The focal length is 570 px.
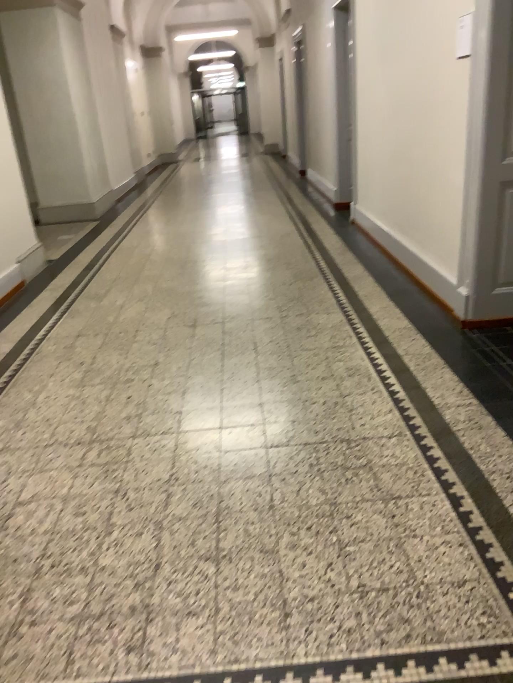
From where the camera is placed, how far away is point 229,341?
11.8 ft

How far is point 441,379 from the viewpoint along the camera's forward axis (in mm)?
2910

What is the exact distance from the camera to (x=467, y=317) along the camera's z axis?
3.37m

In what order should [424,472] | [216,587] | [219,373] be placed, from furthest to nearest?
[219,373] > [424,472] > [216,587]

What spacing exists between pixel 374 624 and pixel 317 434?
1.01 metres

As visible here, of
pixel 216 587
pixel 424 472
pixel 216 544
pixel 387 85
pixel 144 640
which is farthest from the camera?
pixel 387 85

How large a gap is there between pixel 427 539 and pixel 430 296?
2.46 metres

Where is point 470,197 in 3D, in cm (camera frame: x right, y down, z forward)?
(119, -75, 314)

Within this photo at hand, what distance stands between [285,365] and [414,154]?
6.45 feet

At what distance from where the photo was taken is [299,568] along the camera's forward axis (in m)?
1.81

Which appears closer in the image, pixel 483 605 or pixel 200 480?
pixel 483 605

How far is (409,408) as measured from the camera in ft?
8.75

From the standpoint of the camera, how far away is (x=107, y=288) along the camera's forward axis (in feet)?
16.2

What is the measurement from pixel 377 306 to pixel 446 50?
1626mm

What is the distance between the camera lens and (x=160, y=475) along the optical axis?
7.66ft

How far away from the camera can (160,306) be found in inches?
171

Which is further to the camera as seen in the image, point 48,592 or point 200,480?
point 200,480

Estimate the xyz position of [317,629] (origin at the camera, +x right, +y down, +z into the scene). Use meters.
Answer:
(0.17, 0.83, 1.59)

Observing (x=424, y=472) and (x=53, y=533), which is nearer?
(x=53, y=533)

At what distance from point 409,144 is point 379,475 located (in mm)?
2837

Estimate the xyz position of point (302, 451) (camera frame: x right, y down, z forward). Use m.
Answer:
(0.20, 0.50, 2.42)

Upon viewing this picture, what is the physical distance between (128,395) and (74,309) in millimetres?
1672

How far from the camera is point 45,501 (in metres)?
2.24
